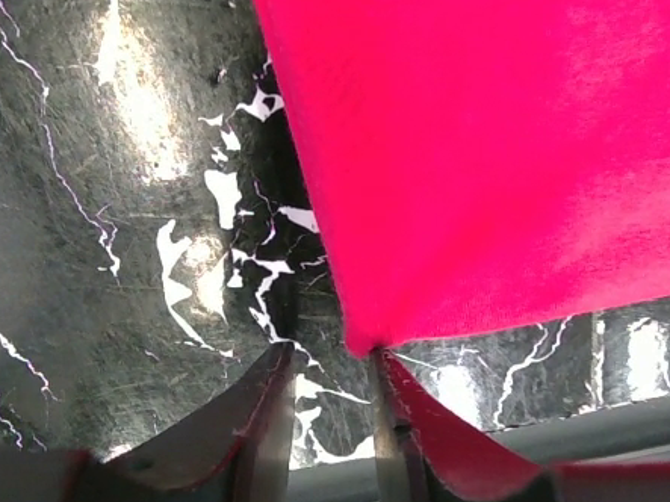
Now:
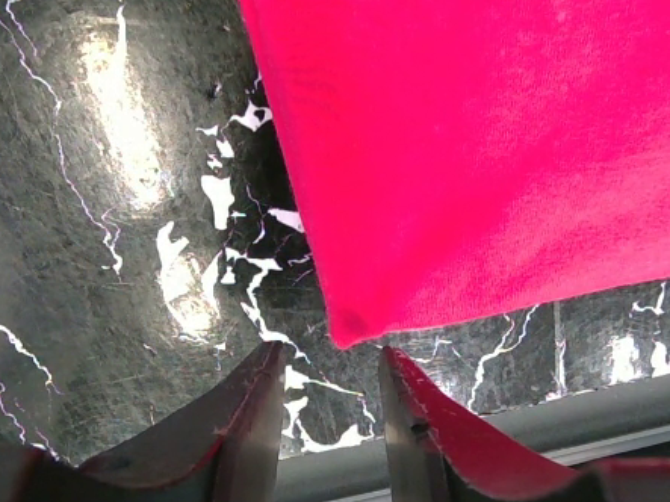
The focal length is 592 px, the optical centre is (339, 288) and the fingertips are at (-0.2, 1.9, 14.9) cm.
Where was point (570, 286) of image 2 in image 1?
[615, 295]
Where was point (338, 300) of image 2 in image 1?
[355, 308]
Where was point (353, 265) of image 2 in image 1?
[372, 271]
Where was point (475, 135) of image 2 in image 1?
[513, 127]
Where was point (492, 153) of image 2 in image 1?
[532, 150]
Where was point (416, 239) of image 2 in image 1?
[443, 243]
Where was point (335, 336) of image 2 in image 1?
[350, 344]
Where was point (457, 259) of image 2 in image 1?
[487, 266]
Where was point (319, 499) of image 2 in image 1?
out of view
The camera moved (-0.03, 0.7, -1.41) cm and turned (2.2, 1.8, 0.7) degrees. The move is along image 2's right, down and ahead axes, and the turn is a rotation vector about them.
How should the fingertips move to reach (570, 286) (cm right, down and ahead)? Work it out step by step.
Same point in image 1: (615, 295)
Lens distortion: small
Without the rotation = (615, 295) rotated by (-2.2, -1.8, -0.7) degrees = (593, 314)
Disparity in y = 314 − 286 = 28 px
Pixels from centre = 314 − 288 = 26 px
Depth = (focal length × move down − pixels from centre × move ahead) / disparity = (592 × 0.7 − 26 × (-1.41)) / 28 = (414.4 − (-36.66)) / 28 = 451.06 / 28 = 16.1 cm
Right of the camera = (x − centre x) × depth / focal length = (570 − 339) × 16.1 / 592 = 6.3 cm
Down from the camera = (y − centre y) × depth / focal length = (286 − 288) × 16.1 / 592 = -0.1 cm
Offset = (right, down, depth) − fingertips = (6.3, -0.1, 16.1) − (-0.2, 1.9, 14.9) = (6.5, -2.0, 1.2) cm
Between the fingers? no
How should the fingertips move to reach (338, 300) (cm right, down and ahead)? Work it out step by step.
Same point in image 1: (355, 308)
Lens distortion: small
Without the rotation = (355, 308) rotated by (-2.2, -1.8, -0.7) degrees = (337, 331)
Disparity in y = 331 − 300 = 31 px
Pixels from centre = 331 − 288 = 43 px
Depth = (focal length × move down − pixels from centre × move ahead) / disparity = (592 × 0.7 − 43 × (-1.41)) / 31 = (414.4 − (-60.63)) / 31 = 475.03 / 31 = 15.3 cm
Right of the camera = (x − centre x) × depth / focal length = (338 − 339) × 15.3 / 592 = 0.0 cm
Down from the camera = (y − centre y) × depth / focal length = (300 − 288) × 15.3 / 592 = 0.3 cm
Offset = (right, down, depth) − fingertips = (0.0, 0.3, 15.3) − (-0.2, 1.9, 14.9) = (0.2, -1.6, 0.4) cm
Between the fingers? maybe
